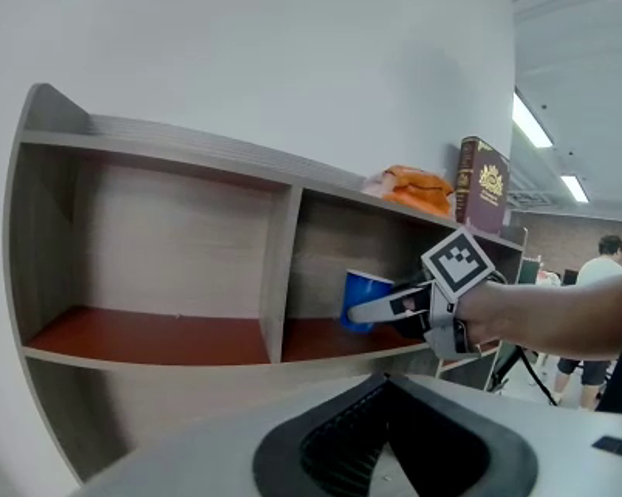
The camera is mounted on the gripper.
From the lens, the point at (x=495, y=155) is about 43 centimeters away.
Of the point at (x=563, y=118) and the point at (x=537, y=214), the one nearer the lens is the point at (x=563, y=118).
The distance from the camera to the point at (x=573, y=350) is 13 centimeters.
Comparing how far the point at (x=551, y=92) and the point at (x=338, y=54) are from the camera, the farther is the point at (x=551, y=92).
